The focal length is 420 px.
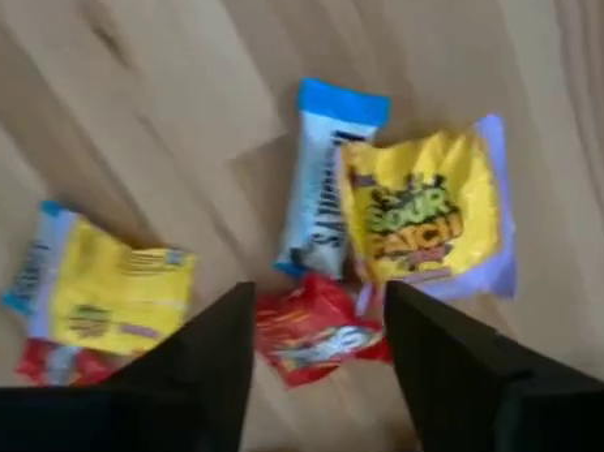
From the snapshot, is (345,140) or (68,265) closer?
(345,140)

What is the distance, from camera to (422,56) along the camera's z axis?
15.9 centimetres

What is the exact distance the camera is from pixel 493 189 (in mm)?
165

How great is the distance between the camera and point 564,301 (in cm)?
19.1

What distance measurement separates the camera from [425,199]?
0.537ft

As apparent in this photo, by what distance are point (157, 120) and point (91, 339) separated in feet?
0.444

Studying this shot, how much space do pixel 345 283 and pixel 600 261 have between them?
0.107m

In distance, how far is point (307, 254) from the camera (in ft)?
0.624

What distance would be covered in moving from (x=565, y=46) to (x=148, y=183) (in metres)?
0.180

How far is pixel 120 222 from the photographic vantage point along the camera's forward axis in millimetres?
217

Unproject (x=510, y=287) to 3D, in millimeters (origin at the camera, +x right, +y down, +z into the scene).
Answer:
(92, 27, 190)

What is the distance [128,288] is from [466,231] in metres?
0.169

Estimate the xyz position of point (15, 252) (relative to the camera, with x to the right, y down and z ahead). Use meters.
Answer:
(-0.169, 0.015, 0.240)

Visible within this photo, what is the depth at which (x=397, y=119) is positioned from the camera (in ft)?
0.558

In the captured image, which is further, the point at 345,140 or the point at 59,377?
the point at 59,377

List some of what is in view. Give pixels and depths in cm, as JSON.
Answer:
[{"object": "red packet", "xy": [316, 334], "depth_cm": 20.1}]

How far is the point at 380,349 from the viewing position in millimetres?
208

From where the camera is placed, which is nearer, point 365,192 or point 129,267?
point 365,192
